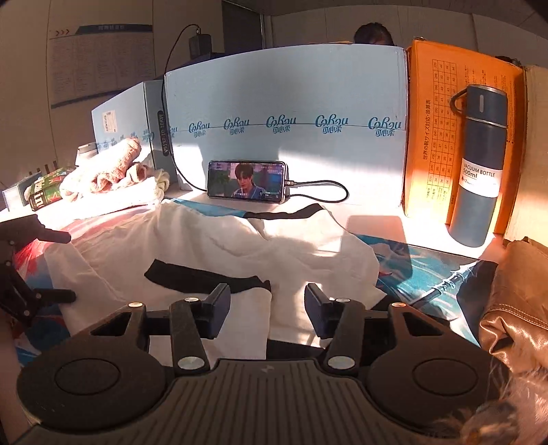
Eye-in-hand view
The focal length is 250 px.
Operator: Compare the depth of the spot at pixel (56, 138) and the spot at pixel (281, 10). Which is farther?
1: the spot at pixel (281, 10)
2: the spot at pixel (56, 138)
Robot: 1
Operator: Estimate the extra distance from the camera to the spot at pixel (236, 101) compared with the spot at pixel (352, 98).
1: 0.08 meters
2: 0.13 meters
Robot: 1
Operator: Under 7 meters from the camera, the spot at pixel (285, 42)?
1: Yes
2: No
Robot: 1
Operator: Between the spot at pixel (182, 78) and the spot at pixel (448, 165), what's closest to the camera?
1: the spot at pixel (182, 78)
2: the spot at pixel (448, 165)
Robot: 2
Operator: The spot at pixel (236, 101) and the spot at pixel (352, 98): distance?
1: 0.10 meters
2: 0.21 meters
3: 0.88 meters
4: 0.42 meters
Robot: 2
Operator: How far apart are the spot at pixel (285, 42) and the spot at pixel (448, 165) in real space, point to point?
1: 2.63 meters
2: 1.64 meters
3: 6.78 meters
4: 4.22 meters
Robot: 4
